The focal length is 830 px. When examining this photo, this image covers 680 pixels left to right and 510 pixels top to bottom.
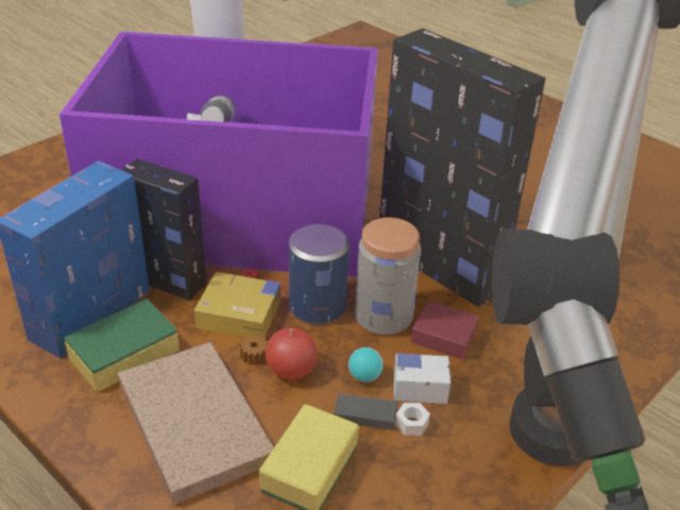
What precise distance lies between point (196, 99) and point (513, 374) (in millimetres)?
636

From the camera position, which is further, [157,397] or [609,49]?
[157,397]

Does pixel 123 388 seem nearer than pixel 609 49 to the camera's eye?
No

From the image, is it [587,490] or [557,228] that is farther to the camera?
[587,490]

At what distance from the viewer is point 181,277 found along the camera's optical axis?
1.06 m

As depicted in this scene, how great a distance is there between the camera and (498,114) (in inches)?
36.74

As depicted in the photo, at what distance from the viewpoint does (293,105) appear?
1.26 m

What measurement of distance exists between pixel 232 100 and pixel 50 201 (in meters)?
0.37

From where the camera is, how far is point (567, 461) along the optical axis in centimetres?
88.2

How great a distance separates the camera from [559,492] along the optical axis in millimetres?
867

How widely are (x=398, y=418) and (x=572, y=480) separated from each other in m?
0.20

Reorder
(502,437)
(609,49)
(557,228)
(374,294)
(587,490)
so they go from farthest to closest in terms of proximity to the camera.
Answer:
(587,490) → (374,294) → (502,437) → (609,49) → (557,228)

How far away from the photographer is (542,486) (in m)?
0.87

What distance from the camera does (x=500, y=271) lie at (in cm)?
64.4

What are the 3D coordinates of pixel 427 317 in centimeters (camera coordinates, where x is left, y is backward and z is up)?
(-11.0, -103.7, -7.8)

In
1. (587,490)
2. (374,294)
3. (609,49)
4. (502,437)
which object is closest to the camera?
(609,49)

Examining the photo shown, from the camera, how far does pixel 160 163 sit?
1.05 metres

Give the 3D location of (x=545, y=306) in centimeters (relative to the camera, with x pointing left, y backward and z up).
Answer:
(-15.2, -61.2, -3.8)

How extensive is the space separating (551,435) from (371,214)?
0.49 m

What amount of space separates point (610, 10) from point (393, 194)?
475mm

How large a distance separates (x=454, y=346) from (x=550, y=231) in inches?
15.78

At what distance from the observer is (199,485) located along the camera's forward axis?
0.84m

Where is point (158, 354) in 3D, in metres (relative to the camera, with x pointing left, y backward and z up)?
(0.216, -0.987, -0.118)
